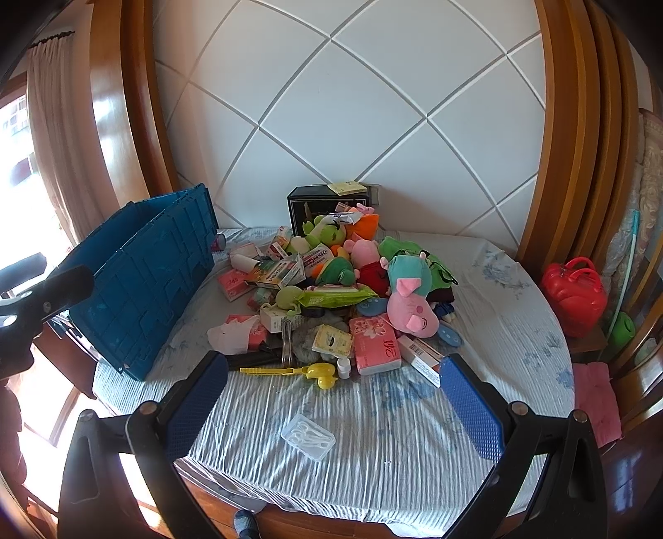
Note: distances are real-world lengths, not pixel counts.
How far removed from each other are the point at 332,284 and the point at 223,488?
56.2 cm

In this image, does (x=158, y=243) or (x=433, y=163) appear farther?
(x=433, y=163)

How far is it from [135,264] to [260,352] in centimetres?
35.4

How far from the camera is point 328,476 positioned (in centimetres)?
34.8

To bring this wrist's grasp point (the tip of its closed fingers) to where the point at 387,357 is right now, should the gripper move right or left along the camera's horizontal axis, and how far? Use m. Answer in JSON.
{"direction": "right", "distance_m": 0.110}

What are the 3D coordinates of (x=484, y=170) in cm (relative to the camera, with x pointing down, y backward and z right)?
(-39.9, -73.8, 55.5)

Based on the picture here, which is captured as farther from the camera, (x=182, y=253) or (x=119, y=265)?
(x=182, y=253)

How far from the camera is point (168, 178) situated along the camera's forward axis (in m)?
0.88

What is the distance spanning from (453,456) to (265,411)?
378 mm

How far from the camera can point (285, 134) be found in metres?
0.81

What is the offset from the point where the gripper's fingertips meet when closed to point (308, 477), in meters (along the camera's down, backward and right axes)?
(0.307, -0.221, -0.040)

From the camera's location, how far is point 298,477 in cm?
35.0

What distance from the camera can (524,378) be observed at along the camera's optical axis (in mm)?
430

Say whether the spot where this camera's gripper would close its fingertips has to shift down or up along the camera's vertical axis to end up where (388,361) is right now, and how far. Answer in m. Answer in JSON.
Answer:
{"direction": "down", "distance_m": 0.121}

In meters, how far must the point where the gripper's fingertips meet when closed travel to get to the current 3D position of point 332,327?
0.38

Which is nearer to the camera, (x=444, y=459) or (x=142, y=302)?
(x=444, y=459)

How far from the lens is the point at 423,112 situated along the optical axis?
0.67 meters

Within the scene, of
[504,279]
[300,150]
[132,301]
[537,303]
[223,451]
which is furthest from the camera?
[300,150]

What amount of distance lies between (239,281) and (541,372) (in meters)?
0.85

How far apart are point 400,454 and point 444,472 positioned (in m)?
0.09

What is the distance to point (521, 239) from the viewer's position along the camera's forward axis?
859 mm

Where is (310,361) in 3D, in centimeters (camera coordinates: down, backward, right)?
(16.6, -51.0, -4.2)

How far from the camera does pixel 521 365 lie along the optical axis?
1.502 feet

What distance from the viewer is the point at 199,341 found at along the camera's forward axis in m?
0.61

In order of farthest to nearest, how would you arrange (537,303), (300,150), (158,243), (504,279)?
(300,150) > (504,279) > (537,303) > (158,243)

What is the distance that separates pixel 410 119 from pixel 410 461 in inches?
36.59

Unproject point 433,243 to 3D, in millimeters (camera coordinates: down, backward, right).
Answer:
(-139, -877, 374)
